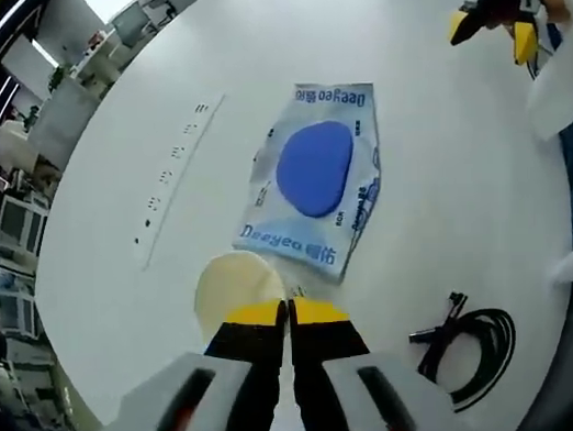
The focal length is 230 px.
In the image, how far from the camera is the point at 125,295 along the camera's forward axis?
26.9 centimetres

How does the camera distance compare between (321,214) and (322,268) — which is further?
(321,214)

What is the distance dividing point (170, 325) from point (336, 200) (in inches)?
9.57

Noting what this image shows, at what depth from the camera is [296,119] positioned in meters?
0.26

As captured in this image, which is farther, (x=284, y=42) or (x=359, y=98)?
(x=284, y=42)

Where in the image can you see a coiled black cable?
[474,351]

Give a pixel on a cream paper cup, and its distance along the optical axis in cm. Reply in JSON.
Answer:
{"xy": [236, 287], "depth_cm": 13.8}

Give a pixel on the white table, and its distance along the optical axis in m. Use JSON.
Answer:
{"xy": [456, 188], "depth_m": 0.194}

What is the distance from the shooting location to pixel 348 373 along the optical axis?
5.2cm

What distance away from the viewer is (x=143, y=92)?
428mm

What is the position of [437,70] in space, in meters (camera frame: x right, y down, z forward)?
(0.224, -0.207, 0.237)

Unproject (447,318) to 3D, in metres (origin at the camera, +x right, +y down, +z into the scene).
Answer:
(0.143, 0.096, 0.157)

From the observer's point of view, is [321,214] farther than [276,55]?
No

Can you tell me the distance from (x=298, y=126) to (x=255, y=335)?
9.00 inches

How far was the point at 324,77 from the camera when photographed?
0.924 feet

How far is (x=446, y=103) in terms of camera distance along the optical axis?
0.22 m

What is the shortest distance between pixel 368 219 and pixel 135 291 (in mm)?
314

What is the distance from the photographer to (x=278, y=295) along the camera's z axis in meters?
0.13

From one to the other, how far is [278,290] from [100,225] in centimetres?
39.5

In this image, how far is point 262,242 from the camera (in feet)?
0.68

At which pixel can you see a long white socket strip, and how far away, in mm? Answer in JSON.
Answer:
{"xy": [176, 179], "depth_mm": 297}
